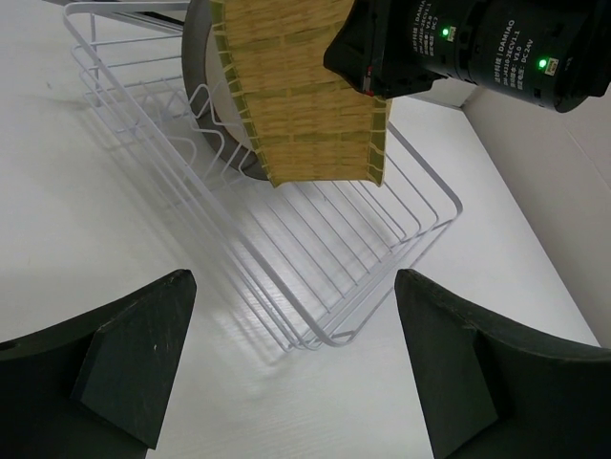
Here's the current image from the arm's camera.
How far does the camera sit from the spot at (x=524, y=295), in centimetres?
approximately 66.2 cm
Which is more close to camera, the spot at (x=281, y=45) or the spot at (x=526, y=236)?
the spot at (x=281, y=45)
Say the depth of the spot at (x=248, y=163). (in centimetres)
approximately 46.2 cm
